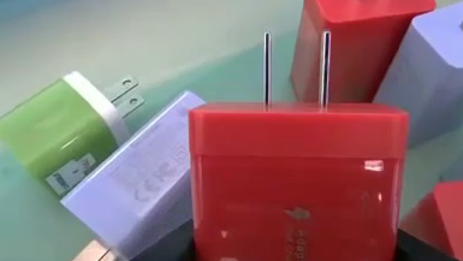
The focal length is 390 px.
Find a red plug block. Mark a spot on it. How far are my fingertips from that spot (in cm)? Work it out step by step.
Where the fingertips would meet: at (284, 238), depth ≈ 11.0 cm
Red plug block: at (363, 3), depth ≈ 14.4 cm
Forward = object depth - fingertip depth = 14.4 - 11.0 = 3.4 cm
Right of the fingertips ≈ 3.3 cm
Down from the fingertips ≈ -8.1 cm
Straight-line distance = √(forward² + right² + down²) = √(3.4² + 3.3² + (-8.1)²) = 9.4 cm
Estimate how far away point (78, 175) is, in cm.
14.7
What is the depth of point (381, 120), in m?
0.08
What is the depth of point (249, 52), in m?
0.20
